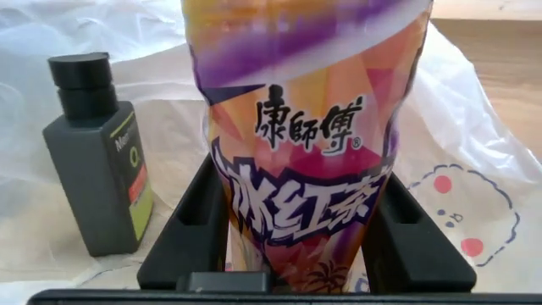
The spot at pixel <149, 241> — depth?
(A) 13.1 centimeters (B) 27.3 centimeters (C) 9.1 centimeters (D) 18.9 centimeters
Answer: D
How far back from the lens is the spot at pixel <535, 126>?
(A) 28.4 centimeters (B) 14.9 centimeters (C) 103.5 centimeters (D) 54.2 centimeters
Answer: A
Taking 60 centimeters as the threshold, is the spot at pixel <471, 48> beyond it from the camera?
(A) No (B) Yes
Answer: A
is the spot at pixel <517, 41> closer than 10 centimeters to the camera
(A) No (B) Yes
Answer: A
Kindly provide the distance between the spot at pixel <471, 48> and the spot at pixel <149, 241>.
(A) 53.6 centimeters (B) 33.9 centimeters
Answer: B
